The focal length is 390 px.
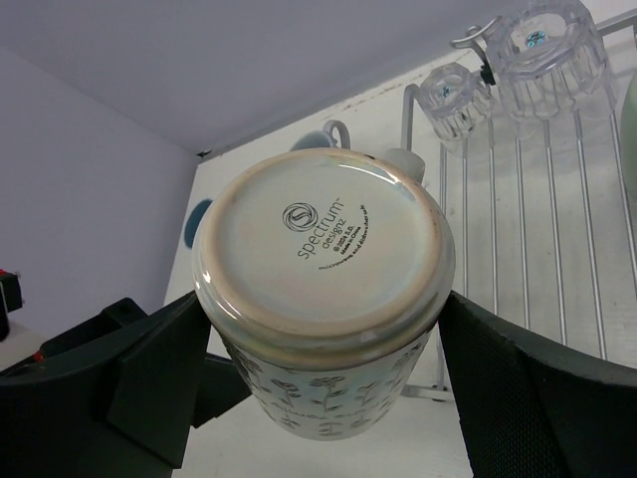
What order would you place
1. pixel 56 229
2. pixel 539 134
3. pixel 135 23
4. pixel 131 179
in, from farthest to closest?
pixel 131 179, pixel 56 229, pixel 135 23, pixel 539 134

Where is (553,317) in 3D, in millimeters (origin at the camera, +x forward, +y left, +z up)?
(329, -193, -61)

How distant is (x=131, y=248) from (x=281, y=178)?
743mm

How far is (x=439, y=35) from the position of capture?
519 millimetres

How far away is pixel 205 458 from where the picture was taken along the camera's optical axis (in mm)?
552

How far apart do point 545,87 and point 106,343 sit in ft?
1.014

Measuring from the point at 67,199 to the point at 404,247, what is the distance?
0.763 meters

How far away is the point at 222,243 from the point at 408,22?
0.507m

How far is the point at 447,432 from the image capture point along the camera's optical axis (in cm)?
35.5

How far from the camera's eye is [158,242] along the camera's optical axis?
823 mm

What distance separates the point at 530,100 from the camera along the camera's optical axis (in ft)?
0.950

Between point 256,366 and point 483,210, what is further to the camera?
point 483,210

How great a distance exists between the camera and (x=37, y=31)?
1.984ft

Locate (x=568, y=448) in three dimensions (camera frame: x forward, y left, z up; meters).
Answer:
(0.067, -0.042, -0.035)

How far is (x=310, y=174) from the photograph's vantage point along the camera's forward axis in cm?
13.8

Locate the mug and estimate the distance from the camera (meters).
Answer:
[320,250], 0.120 meters

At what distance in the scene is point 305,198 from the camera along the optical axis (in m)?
0.131
